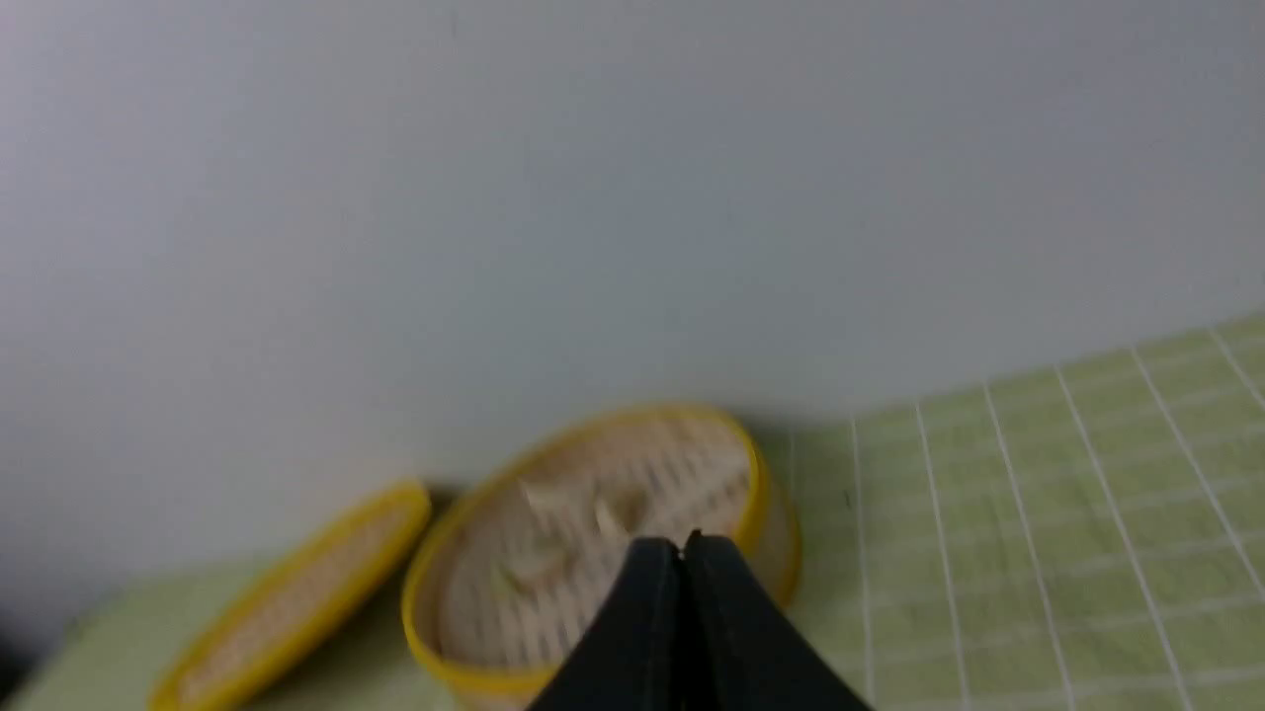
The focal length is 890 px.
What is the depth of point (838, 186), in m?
0.581
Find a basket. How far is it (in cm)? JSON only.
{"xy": [674, 452], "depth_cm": 69.1}
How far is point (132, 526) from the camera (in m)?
0.925
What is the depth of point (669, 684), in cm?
8.3
